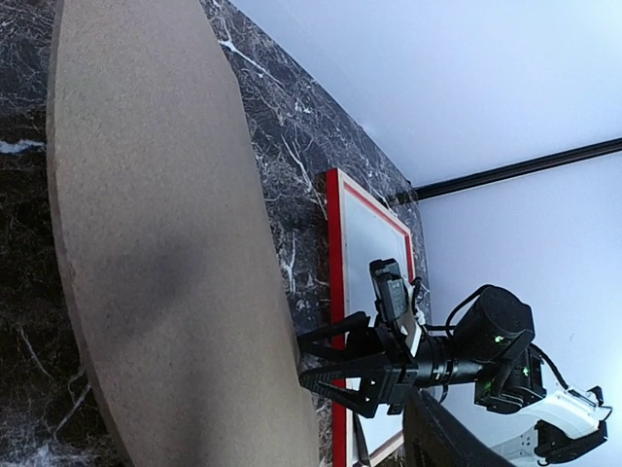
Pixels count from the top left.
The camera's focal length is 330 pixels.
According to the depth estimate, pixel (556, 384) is 30.4 centimeters from the camera.
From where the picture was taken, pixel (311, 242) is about 41.3 centimeters away.
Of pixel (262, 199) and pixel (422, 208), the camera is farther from pixel (422, 208).
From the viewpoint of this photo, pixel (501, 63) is 48.7 centimeters away.
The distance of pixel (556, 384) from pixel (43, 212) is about 53.9 centimeters.
